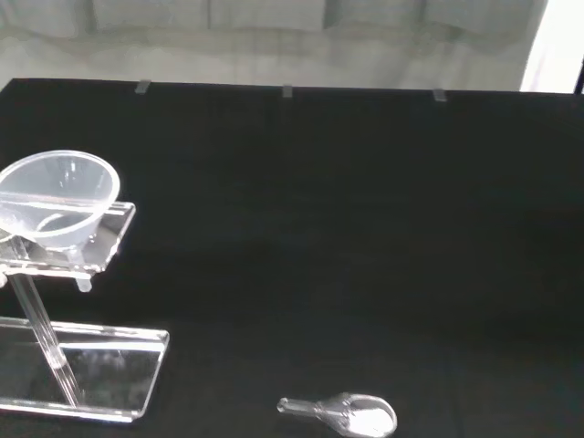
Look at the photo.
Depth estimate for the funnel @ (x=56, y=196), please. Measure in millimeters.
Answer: 445 millimeters
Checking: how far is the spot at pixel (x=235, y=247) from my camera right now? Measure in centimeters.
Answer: 68.7 centimeters
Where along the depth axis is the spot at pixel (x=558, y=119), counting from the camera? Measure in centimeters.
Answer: 93.3 centimeters
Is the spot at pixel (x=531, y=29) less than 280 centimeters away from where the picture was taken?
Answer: yes
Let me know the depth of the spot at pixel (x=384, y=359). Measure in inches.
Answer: 22.3 inches
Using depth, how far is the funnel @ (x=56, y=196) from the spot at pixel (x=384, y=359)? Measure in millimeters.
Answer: 345 millimeters
